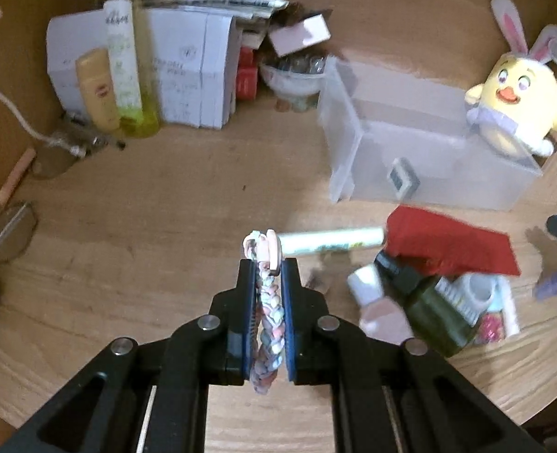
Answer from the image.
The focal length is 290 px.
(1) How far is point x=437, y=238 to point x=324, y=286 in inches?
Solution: roughly 4.0 inches
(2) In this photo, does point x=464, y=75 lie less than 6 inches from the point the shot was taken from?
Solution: nope
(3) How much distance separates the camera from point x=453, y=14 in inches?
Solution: roughly 11.6 inches
